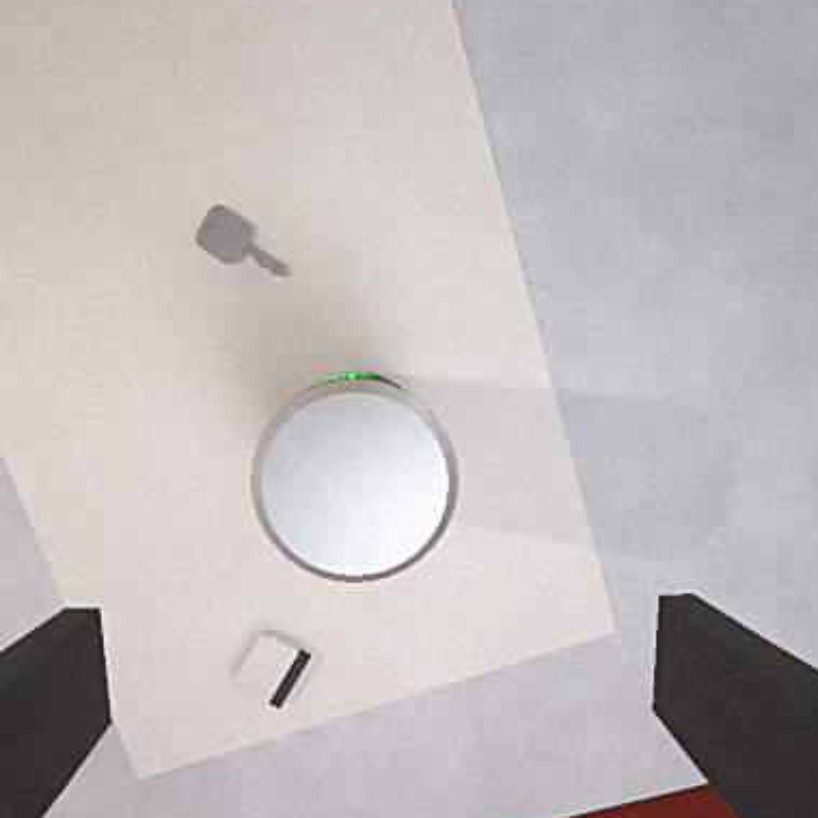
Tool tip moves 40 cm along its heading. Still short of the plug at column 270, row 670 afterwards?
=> No.
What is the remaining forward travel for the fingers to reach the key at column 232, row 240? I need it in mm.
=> ~208 mm.
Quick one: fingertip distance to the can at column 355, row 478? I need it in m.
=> ~0.091 m.
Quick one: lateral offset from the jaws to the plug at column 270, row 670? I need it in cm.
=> Left 5.5 cm.
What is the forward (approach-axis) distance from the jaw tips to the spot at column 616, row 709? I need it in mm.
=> ~216 mm.
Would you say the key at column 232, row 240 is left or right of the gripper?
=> Left.
